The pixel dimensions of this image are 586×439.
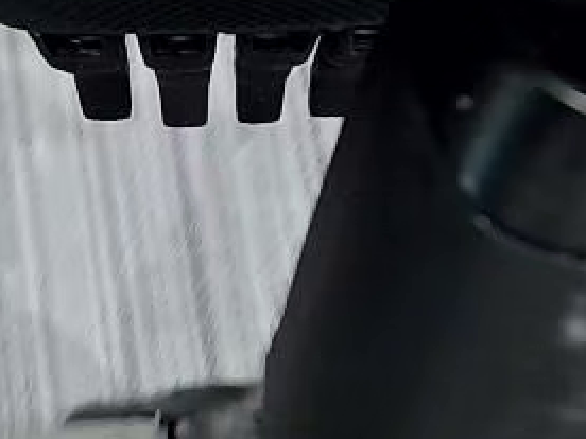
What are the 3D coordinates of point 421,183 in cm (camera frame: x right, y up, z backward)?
(1.0, 0.3, -5.2)

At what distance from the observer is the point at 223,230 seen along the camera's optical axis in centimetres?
59.9

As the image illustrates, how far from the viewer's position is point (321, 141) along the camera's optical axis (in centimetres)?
63.3

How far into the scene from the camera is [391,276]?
0.058m

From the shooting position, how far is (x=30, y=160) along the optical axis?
1.863ft

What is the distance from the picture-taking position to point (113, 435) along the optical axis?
0.178 m

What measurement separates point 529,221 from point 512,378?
0.046ft

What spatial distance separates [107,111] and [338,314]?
11.0cm

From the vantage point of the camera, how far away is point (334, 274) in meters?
0.066

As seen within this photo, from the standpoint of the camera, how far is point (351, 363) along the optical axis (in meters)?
0.063

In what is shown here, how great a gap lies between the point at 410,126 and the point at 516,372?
2.0 centimetres

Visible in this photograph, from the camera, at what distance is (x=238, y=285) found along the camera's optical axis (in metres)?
0.594

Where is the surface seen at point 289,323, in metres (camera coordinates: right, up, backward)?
(0.000, -0.012, -0.074)

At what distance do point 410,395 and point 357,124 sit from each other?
0.080 ft

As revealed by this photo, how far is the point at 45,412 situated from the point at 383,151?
21.98 inches

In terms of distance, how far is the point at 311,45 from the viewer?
0.115 metres

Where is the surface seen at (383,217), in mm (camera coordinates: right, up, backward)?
(8, 0, -58)
